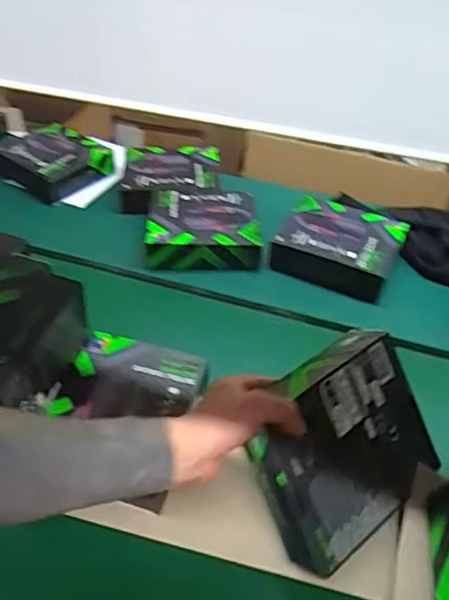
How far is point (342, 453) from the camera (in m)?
0.533
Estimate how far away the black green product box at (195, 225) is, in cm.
95.6
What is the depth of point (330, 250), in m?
0.902
